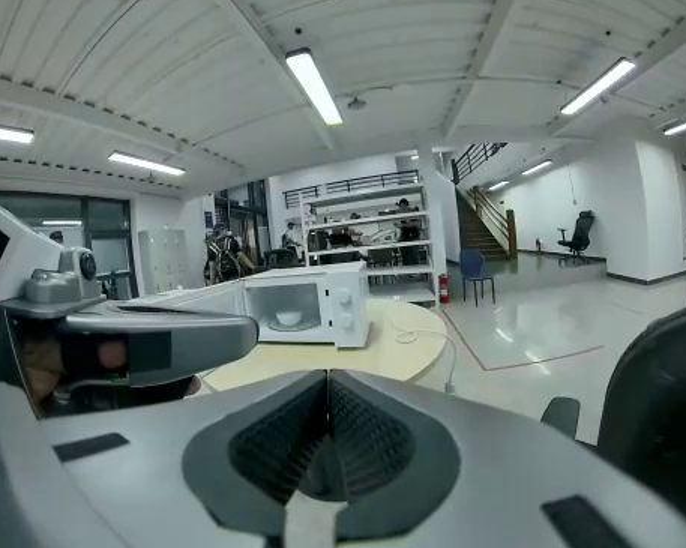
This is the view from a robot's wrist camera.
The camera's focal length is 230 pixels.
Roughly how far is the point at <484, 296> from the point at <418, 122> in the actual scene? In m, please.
2.968 m

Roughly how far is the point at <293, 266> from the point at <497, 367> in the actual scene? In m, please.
1.961 m

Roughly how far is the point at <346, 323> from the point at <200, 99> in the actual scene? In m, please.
2.822 m

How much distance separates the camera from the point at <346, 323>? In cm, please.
Depth: 69.1 cm.

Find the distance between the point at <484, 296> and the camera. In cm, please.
338.5 cm, roughly.

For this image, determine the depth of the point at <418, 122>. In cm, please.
Approximately 309.7 cm.

